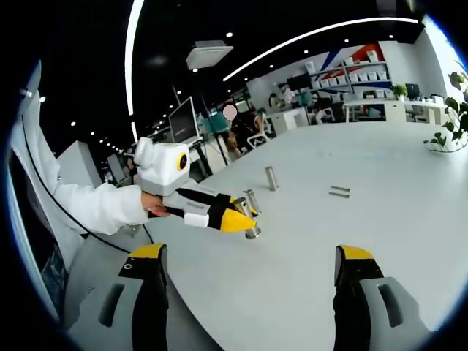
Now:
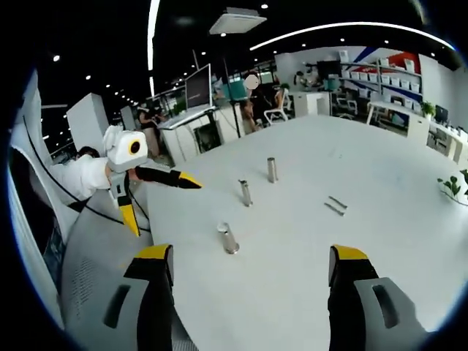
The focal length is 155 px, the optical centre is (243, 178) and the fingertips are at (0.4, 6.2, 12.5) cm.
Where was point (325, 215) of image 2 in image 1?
[331, 202]
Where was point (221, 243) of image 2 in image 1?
[235, 251]
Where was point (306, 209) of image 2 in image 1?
[313, 202]
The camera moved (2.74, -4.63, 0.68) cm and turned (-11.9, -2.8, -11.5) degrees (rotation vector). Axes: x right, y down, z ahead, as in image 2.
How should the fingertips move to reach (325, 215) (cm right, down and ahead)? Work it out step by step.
In image 1: (331, 202)
Lens distortion: noticeable, but triangulation still works here
With the camera's turn undone = (331, 202) rotated by (11.9, 2.8, 11.5) degrees = (336, 188)
Disparity in y = 188 − 215 = -27 px
Pixels from centre = 188 − 178 = 10 px
Depth = (focal length × move down − pixels from centre × move ahead) / disparity = (155 × (-4.63) − 10 × 0.68) / (-27) = (-717.65 − 6.8) / (-27) = -724.45 / (-27) = 26.8 cm
Right of the camera ≈ 16.1 cm
Down from the camera ≈ 7.2 cm
From the fingertips = (right, down, depth) − fingertips = (16.1, 7.2, 26.8) − (0.4, 6.2, 12.5) = (15.7, 1.0, 14.3) cm
Between the fingers? no
